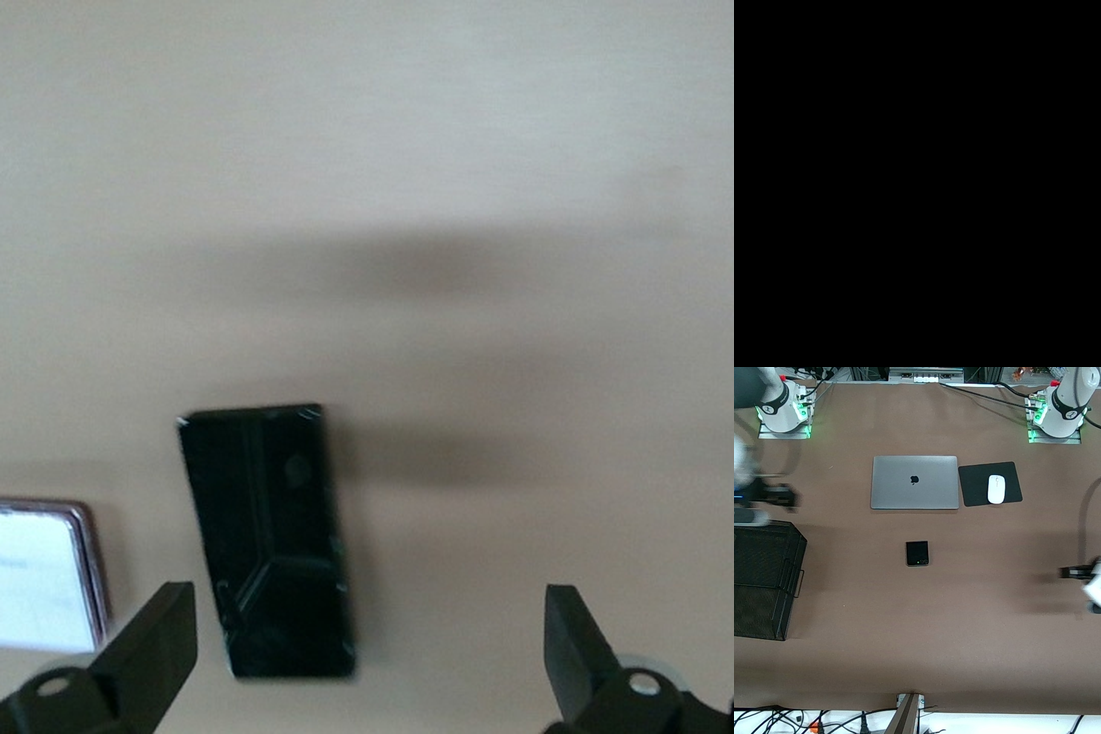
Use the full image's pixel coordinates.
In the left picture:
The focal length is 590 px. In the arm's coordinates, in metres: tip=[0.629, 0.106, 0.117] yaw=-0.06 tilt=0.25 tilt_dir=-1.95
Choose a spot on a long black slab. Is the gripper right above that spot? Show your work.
Long black slab: pixel (268, 535)
Where the gripper would land: (407, 418)
Offset right in the image ~ -0.071 m
Offset up in the image ~ -0.061 m
Image right, in the arm's axes = (cos(yaw), sin(yaw)) = (cos(-0.06), sin(-0.06)) = (0.998, -0.060)
Image up, in the arm's axes = (-sin(yaw), cos(yaw)) = (0.060, 0.998)
Move = offset right * image right + offset up * image up = -0.071 * (0.998, -0.060) + (-0.061) * (0.060, 0.998) = (-0.075, -0.057) m
New position = tip + move = (0.629, 0.106) + (-0.075, -0.057) = (0.554, 0.049) m
Length of the move = sqrt((-0.075)**2 + (-0.057)**2) = 0.094 m
Lined up (within 0.02 m)? 0.094 >= 0.02, so no
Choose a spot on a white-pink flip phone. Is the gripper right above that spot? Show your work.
White-pink flip phone: pixel (19, 574)
Where the gripper would land: (407, 418)
Offset right in the image ~ -0.215 m
Offset up in the image ~ -0.092 m
Image right, in the arm's axes = (cos(yaw), sin(yaw)) = (cos(-0.06), sin(-0.06)) = (0.998, -0.060)
Image up, in the arm's axes = (-sin(yaw), cos(yaw)) = (0.060, 0.998)
Move = offset right * image right + offset up * image up = -0.215 * (0.998, -0.060) + (-0.092) * (0.060, 0.998) = (-0.220, -0.079) m
New position = tip + move = (0.629, 0.106) + (-0.220, -0.079) = (0.409, 0.027) m
Length of the move = sqrt((-0.220)**2 + (-0.079)**2) = 0.234 m
Lined up (within 0.02 m)? 0.234 >= 0.02, so no
